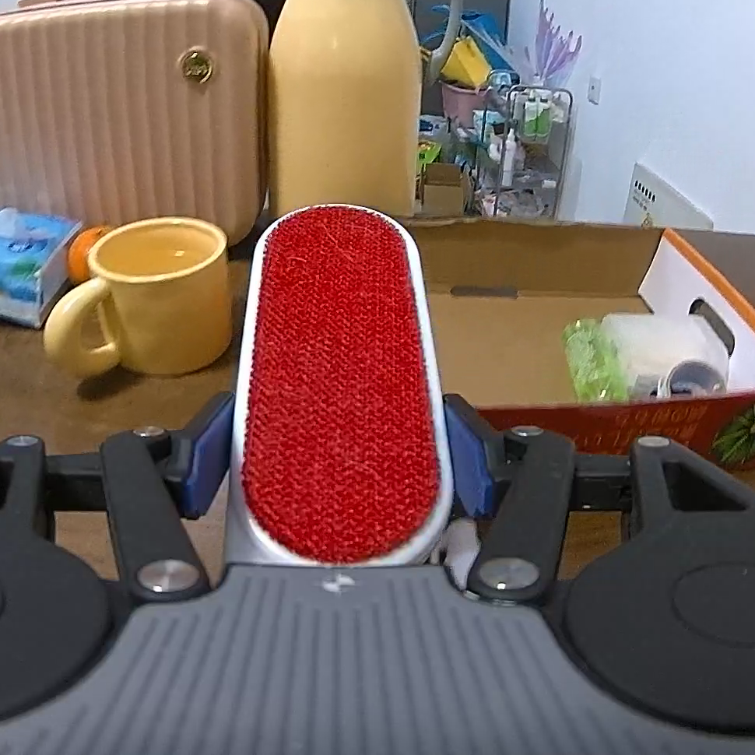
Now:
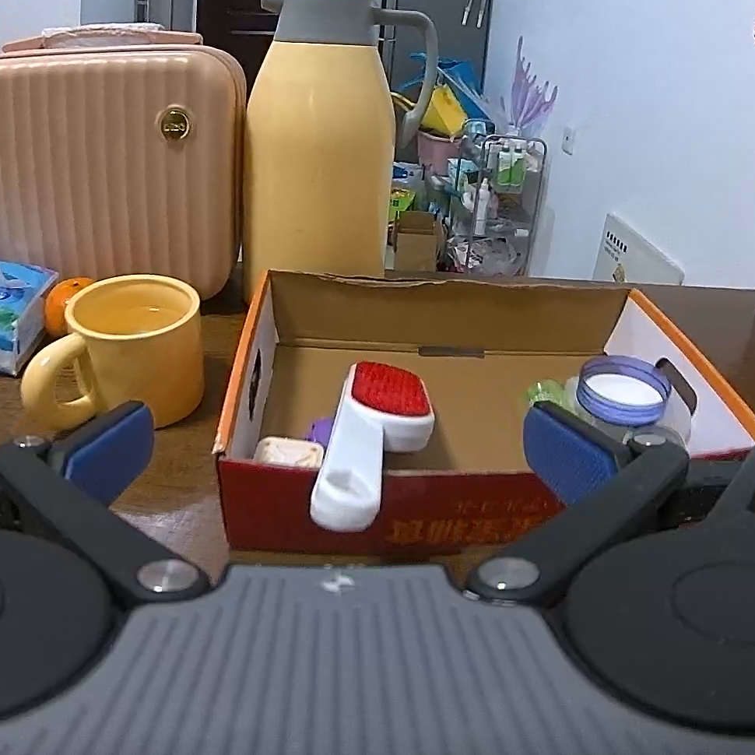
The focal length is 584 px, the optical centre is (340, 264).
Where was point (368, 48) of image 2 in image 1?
out of view
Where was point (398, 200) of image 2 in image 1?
[425, 152]
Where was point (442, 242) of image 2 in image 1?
[469, 194]
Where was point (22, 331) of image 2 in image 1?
[45, 282]
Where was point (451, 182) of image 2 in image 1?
[476, 134]
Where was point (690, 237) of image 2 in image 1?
[718, 186]
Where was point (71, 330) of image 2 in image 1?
[94, 275]
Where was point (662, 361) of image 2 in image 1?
[698, 301]
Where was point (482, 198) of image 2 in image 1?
[508, 149]
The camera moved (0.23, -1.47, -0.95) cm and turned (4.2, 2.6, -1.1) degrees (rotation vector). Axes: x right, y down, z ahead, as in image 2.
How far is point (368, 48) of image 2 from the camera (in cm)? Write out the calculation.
In image 1: out of view, so can't triangulate
Estimated depth ≈ 48.5 cm
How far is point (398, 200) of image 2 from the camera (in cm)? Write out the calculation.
In image 1: (425, 152)
Lens distortion: small
Corrected for the turn = (425, 152) rotated by (-4.2, -2.6, 1.1) degrees = (399, 198)
Shift in y = 198 - 200 = -2 px, too small to triangulate
Estimated depth ≈ 279.0 cm
